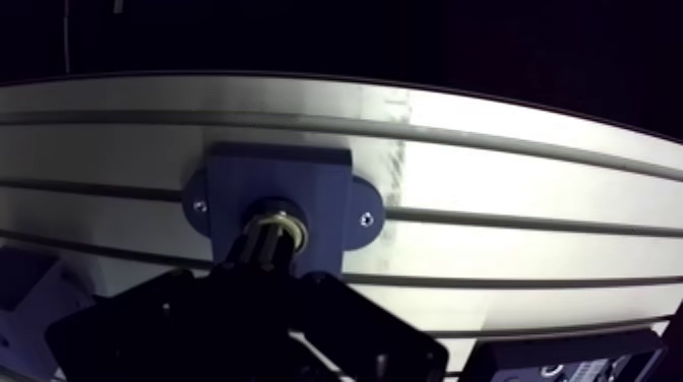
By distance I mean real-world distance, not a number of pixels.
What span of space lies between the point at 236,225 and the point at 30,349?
0.19m

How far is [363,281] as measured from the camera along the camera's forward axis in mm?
255

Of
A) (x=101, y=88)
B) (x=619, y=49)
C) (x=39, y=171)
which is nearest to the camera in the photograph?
(x=101, y=88)

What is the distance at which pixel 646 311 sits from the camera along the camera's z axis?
276 millimetres

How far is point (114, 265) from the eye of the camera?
25.1cm

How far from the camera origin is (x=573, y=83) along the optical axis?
0.88 m

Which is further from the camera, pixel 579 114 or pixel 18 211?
pixel 18 211

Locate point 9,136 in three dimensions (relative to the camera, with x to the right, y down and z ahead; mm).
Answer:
(-238, -47, 206)

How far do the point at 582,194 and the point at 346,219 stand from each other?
0.529ft

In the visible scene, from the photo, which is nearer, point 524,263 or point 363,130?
point 363,130

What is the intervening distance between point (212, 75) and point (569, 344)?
1.112ft

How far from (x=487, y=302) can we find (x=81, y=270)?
31.0 cm

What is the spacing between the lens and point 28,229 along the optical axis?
24.0 cm

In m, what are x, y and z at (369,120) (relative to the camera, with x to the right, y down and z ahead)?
(0.017, -0.044, 0.209)

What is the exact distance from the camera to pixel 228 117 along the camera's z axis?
209 mm

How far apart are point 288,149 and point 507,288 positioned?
18.2cm

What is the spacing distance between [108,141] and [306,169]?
13.0 cm

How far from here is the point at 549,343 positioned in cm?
27.8

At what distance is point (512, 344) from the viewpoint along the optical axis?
0.28m

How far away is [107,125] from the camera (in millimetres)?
205

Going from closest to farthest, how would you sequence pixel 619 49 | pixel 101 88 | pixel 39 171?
pixel 101 88, pixel 39 171, pixel 619 49

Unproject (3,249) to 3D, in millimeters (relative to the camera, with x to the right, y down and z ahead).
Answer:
(-290, 42, 244)
